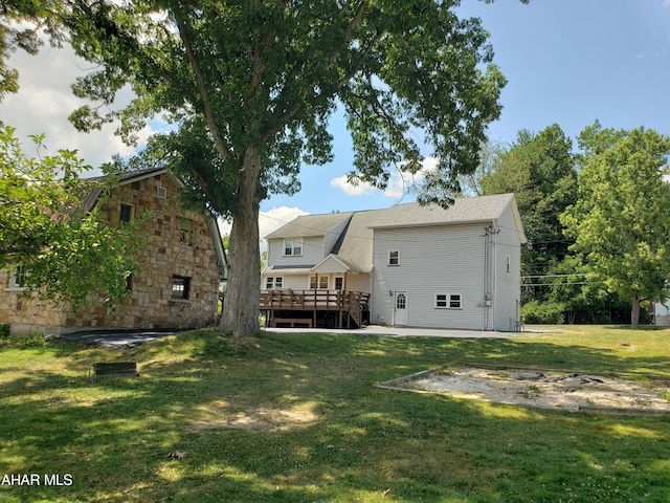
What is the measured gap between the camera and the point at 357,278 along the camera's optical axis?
99.5 feet

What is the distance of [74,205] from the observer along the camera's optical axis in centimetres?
565

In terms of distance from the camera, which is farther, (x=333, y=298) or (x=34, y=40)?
(x=333, y=298)

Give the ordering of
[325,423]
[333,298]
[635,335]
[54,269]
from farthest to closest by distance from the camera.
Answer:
[333,298] → [635,335] → [325,423] → [54,269]

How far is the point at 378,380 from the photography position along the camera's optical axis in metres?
8.67

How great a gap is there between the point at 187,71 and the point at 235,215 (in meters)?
4.73

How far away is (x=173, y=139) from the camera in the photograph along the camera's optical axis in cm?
1338

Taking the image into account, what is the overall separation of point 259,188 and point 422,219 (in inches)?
619

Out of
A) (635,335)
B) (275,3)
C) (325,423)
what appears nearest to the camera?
(325,423)

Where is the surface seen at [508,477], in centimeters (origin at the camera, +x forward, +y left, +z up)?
(390, -149, -194)

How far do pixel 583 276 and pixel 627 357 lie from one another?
2558 centimetres

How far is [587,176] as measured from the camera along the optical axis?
33.7 m

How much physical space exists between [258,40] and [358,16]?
281cm

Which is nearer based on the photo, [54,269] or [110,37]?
[54,269]

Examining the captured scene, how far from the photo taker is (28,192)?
15.1ft

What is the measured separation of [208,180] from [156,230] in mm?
5961

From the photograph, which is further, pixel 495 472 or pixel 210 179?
pixel 210 179

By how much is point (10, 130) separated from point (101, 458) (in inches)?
134

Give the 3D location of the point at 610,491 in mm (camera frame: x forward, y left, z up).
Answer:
(3535, -2152, -1875)

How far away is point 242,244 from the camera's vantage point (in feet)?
43.1

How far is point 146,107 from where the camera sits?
53.8 feet

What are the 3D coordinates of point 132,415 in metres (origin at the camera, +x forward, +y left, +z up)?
(5.93, 2.65, -2.14)

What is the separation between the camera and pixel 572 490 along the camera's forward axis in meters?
3.60
